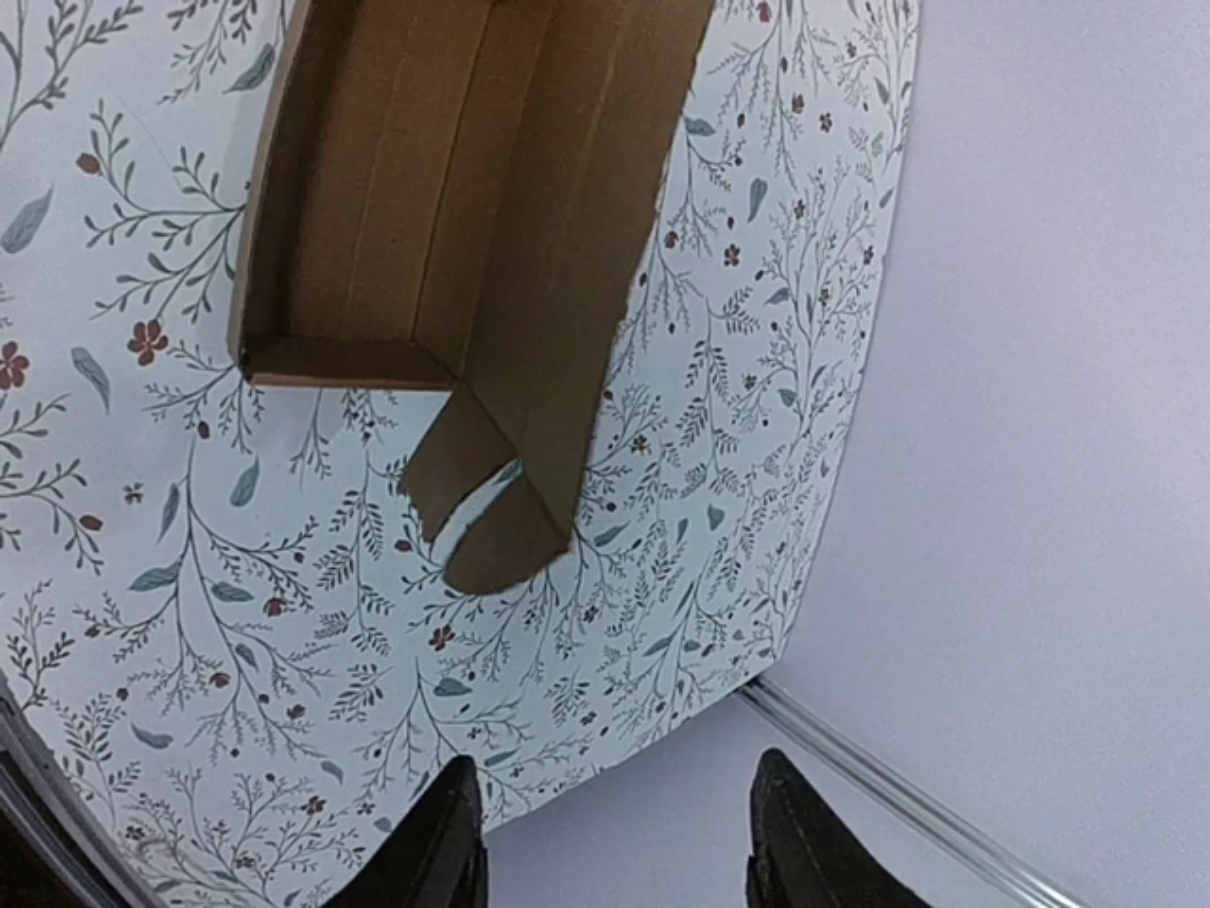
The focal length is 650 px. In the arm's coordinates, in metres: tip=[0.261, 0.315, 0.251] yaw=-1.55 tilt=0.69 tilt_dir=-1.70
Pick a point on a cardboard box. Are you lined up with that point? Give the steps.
Cardboard box: at (460, 161)
Where the gripper would land if it went straight down: (281, 390)
Offset right in the image ≈ 0.104 m
Offset up in the image ≈ 0.073 m
Image right, in the arm's axes = (cos(yaw), sin(yaw)) = (cos(-1.55), sin(-1.55)) = (0.021, -1.000)
Image up, in the arm's axes = (-sin(yaw), cos(yaw)) = (1.000, 0.021)
Move = offset right × image right + offset up × image up = 0.104 × (0.021, -1.000) + 0.073 × (1.000, 0.021) = (0.075, -0.102) m
Target = tip + move = (0.261, 0.315) + (0.075, -0.102) = (0.336, 0.213) m
Distance to move = √(0.075² + (-0.102)²) = 0.127 m
Lined up (within 0.02 m)? 0.127 ≥ 0.02, so no
